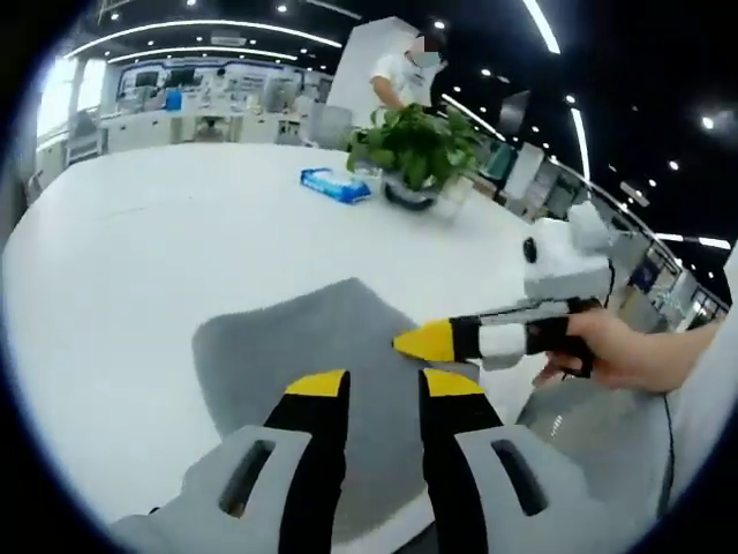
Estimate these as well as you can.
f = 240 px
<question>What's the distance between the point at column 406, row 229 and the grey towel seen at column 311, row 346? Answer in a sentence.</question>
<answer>The distance separating the point at column 406, row 229 and the grey towel seen at column 311, row 346 is roughly 41.7 centimetres.</answer>
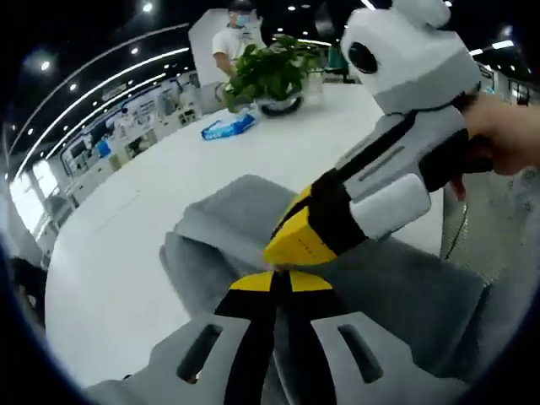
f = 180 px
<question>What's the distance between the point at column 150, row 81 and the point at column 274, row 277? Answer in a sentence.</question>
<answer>The distance separating the point at column 150, row 81 and the point at column 274, row 277 is roughly 650.1 centimetres.</answer>
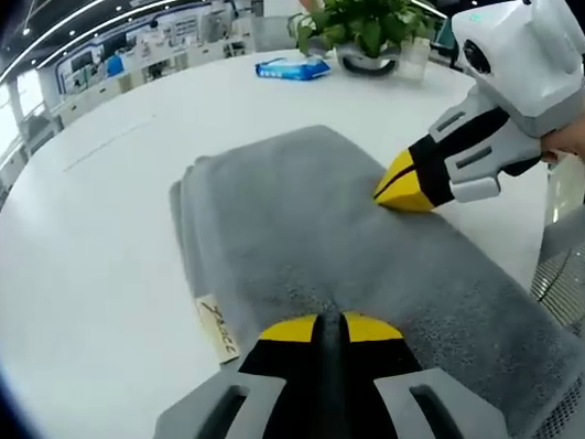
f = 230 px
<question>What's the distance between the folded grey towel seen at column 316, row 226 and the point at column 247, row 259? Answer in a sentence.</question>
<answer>The distance separating the folded grey towel seen at column 316, row 226 and the point at column 247, row 259 is roughly 5.2 centimetres.</answer>
